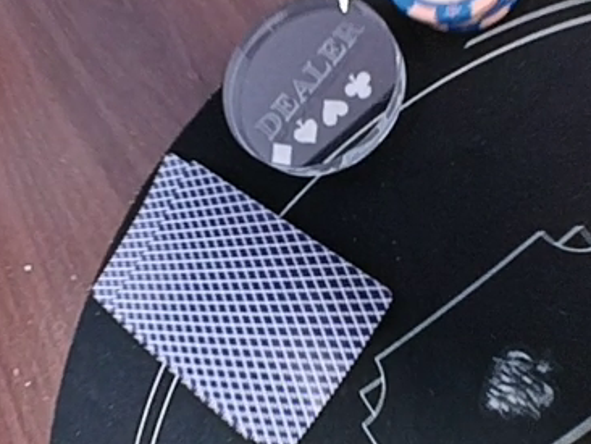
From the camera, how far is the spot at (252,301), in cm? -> 17.2 centimetres.
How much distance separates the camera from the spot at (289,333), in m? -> 0.165 metres.
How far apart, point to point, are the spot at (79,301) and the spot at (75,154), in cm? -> 6.4 centimetres.
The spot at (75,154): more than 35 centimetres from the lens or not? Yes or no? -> No.
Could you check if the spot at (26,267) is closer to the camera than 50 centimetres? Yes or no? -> Yes.
